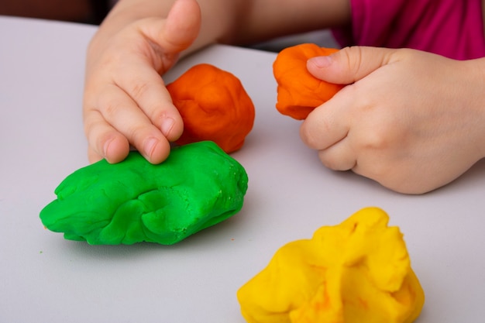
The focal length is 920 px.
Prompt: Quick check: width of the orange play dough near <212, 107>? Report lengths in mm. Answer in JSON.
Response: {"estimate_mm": 45}

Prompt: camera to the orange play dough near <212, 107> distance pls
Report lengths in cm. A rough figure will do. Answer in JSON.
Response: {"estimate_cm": 44}

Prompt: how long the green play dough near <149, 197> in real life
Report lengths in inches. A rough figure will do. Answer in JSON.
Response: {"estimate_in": 4}

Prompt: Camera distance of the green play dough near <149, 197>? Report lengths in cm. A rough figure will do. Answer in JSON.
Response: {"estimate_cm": 39}

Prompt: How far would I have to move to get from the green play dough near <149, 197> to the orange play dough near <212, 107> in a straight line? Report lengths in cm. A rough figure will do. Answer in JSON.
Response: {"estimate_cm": 7}

